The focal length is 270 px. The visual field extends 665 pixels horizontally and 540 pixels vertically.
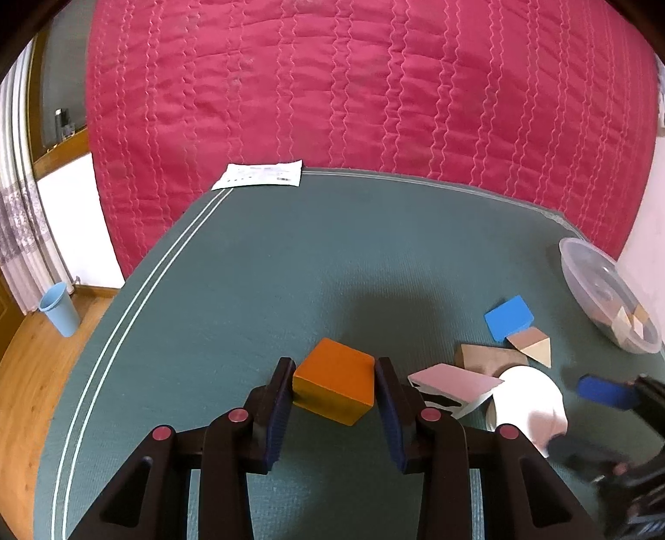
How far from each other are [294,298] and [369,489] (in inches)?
5.81

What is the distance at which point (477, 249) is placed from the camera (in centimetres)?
28.9

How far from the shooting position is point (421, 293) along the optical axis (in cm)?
22.0

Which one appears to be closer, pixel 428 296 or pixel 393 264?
pixel 428 296

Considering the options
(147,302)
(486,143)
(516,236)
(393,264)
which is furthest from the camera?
(486,143)

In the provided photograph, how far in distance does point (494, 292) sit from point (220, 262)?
0.882 feet

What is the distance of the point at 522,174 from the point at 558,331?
17.69 inches

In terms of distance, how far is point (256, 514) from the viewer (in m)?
0.085

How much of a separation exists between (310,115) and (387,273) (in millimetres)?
360

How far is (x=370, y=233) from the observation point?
29.6 cm

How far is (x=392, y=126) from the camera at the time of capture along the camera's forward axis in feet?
1.451

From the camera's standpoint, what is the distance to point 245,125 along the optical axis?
0.438 metres

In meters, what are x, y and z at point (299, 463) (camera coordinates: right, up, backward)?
(-0.018, -0.099, -0.111)

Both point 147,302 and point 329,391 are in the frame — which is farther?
point 147,302

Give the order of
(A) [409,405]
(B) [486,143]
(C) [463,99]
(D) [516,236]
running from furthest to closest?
(B) [486,143] > (C) [463,99] > (D) [516,236] > (A) [409,405]

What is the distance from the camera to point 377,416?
0.134 meters

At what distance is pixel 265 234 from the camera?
0.934 feet

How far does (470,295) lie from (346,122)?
1.256ft

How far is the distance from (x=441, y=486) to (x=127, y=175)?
2.406 feet

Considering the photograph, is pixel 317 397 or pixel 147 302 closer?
pixel 317 397

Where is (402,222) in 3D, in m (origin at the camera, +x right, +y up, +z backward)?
(0.087, 0.060, -0.322)

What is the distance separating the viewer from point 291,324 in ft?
0.614

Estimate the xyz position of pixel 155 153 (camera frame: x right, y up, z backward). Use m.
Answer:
(-0.385, 0.265, -0.452)
